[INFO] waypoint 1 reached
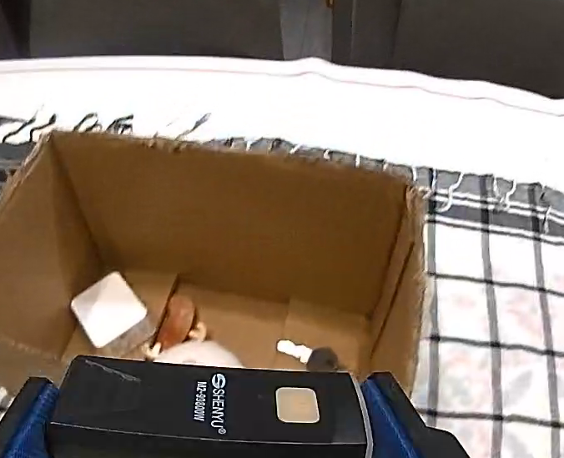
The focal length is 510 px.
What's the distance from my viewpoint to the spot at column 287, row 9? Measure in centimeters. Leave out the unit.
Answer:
228.4
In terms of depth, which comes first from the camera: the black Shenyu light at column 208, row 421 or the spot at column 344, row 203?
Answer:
black Shenyu light at column 208, row 421
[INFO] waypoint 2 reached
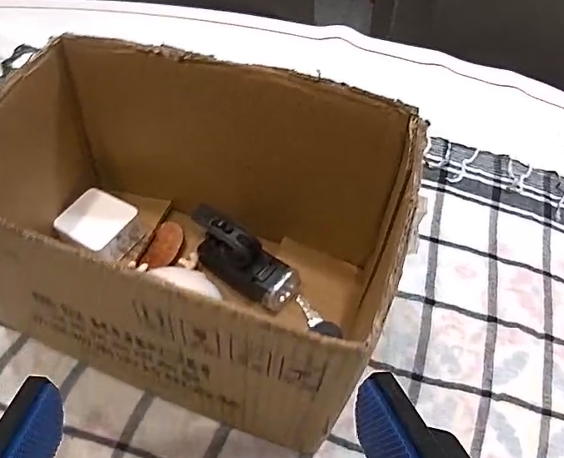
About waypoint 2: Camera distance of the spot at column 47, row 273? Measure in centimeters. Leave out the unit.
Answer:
21.2
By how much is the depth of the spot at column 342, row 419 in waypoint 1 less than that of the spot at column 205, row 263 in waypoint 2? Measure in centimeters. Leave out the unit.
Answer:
24.0
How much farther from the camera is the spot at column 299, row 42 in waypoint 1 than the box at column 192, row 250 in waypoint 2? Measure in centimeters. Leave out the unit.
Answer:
171.2
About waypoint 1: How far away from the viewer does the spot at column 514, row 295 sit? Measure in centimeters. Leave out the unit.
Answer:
40.5
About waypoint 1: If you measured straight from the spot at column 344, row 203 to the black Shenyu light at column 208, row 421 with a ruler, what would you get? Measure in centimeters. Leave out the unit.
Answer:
21.1
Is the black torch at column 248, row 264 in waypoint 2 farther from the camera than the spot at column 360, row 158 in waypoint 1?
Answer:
no
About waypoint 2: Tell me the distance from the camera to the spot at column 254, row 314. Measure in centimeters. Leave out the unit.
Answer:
17.5
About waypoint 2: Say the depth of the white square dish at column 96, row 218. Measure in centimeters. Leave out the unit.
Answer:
34.4
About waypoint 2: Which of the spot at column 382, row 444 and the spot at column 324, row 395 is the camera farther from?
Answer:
spot at column 324, row 395
